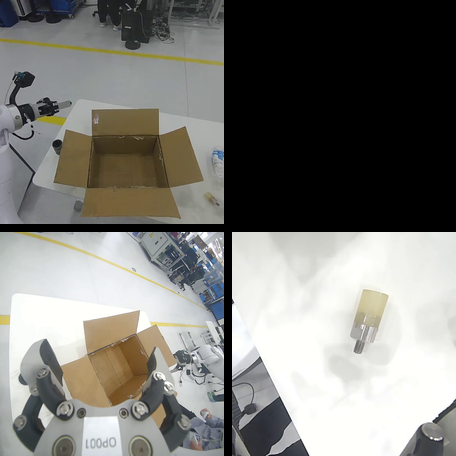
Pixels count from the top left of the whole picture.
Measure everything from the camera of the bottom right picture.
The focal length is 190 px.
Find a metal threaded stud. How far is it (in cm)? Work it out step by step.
Position in the image: (369, 319)
Endpoints: (357, 353), (376, 291)
Size in the image = sqrt((376 - 357)^2 + (353 - 291)^2) = 65 px
Physical size ≈ 6.5 cm
Distance = focal length * physical size / size in the image = 190 * 6.5 / 65 = 19.0 cm
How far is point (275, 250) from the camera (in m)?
0.206
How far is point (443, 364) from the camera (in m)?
0.199
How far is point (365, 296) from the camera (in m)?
0.187
